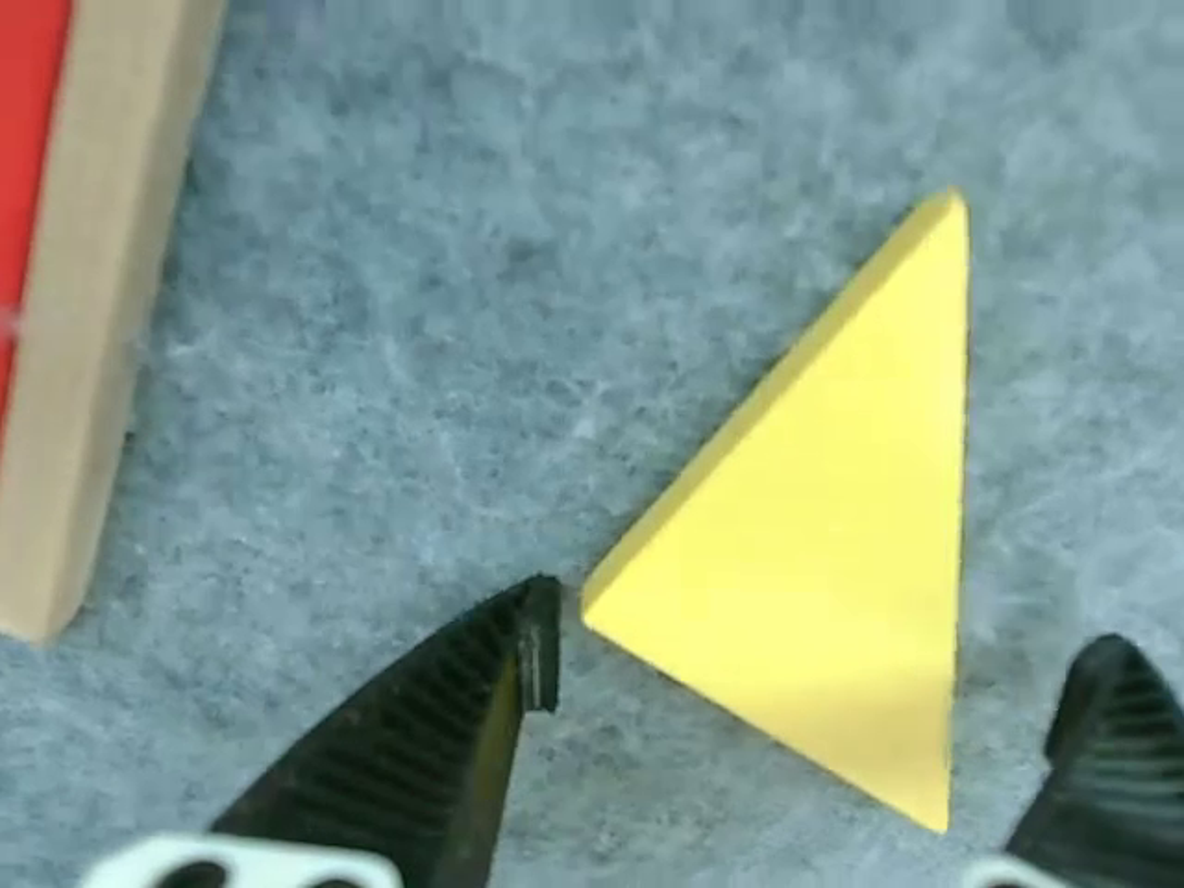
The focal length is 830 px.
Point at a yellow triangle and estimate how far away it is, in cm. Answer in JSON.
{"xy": [787, 581], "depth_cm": 11.2}
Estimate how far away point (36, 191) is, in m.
0.088
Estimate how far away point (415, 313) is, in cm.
10.2
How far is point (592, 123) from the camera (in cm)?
9.1
